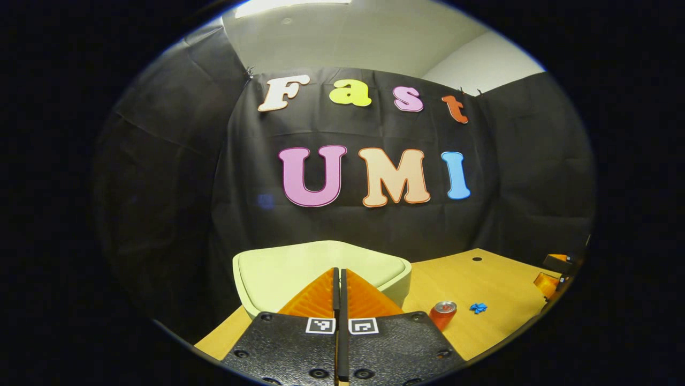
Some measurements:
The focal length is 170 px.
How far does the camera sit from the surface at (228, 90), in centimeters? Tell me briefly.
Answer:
Maybe 57 centimeters.
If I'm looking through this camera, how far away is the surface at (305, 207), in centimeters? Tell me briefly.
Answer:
Roughly 71 centimeters.
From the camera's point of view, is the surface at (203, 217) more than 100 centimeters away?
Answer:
no
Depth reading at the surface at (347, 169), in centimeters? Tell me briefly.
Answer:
Somewhere near 72 centimeters.
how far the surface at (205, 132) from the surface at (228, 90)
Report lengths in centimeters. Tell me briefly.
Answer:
My estimate is 31 centimeters.
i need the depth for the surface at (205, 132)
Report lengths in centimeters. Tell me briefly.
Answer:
Looks like 52 centimeters.
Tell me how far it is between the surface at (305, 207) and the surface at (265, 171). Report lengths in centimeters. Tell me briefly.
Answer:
Around 26 centimeters.
